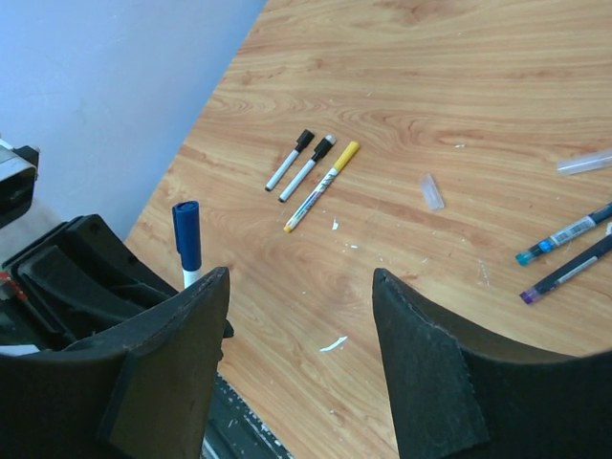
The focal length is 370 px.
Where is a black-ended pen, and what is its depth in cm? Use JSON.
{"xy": [307, 136], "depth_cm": 52.2}
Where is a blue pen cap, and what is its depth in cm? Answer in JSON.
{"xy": [185, 212], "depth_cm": 18.2}
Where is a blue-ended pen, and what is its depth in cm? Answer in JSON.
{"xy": [596, 217], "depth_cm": 27.8}
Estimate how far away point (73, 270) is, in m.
0.217
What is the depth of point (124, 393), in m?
0.063
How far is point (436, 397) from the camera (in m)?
0.080
